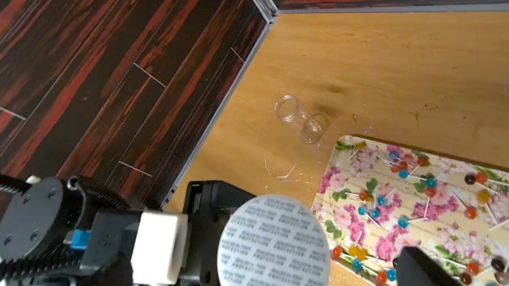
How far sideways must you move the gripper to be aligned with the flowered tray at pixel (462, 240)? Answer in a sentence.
In the left-right direction, the flowered tray at pixel (462, 240) is displaced from the claw by 0.286 m to the right.

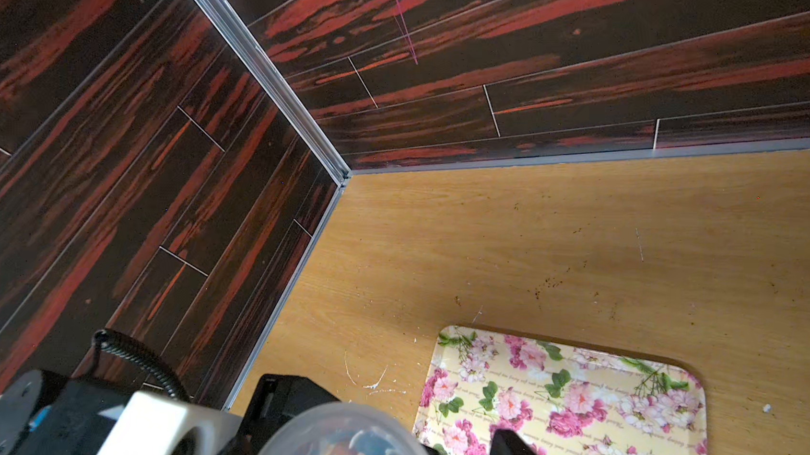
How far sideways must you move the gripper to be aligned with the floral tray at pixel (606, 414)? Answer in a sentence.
In the left-right direction, the floral tray at pixel (606, 414) is displaced from the claw by 0.270 m to the right.

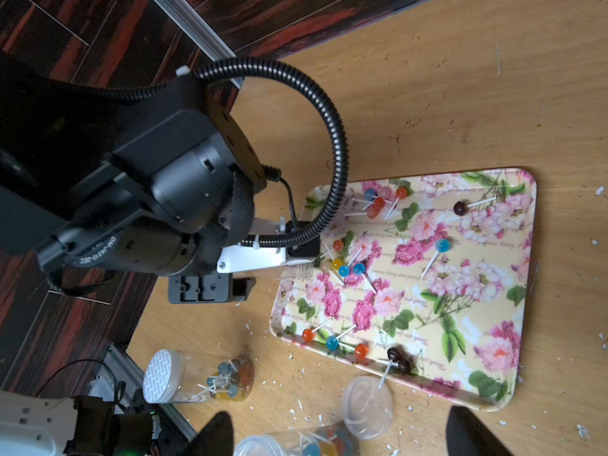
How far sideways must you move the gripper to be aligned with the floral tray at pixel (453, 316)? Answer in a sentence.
In the left-right direction, the floral tray at pixel (453, 316) is displaced from the claw by 0.112 m to the right.

